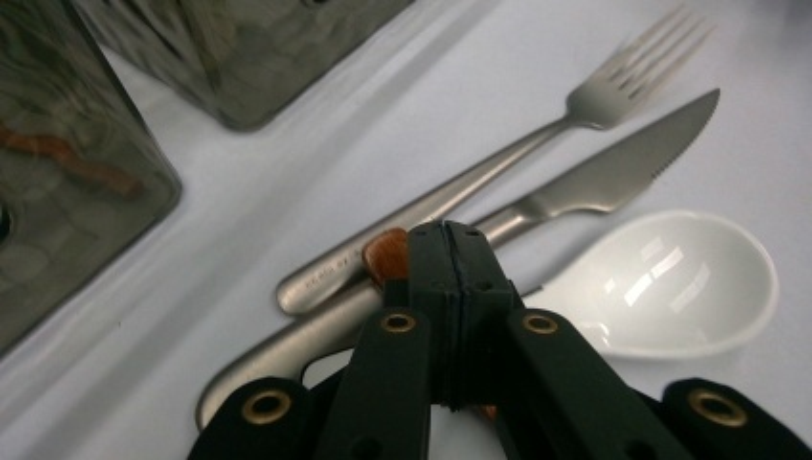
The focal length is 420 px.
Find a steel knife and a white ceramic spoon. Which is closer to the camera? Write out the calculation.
Steel knife: at (623, 161), depth ≈ 15.5 cm
White ceramic spoon: at (669, 278), depth ≈ 12.7 cm
Comparison: 12.7 < 15.5
Answer: white ceramic spoon
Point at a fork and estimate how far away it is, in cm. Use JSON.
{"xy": [592, 94], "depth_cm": 17.1}
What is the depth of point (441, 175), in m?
0.147
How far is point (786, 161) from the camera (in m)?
0.169
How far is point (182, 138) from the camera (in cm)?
14.2
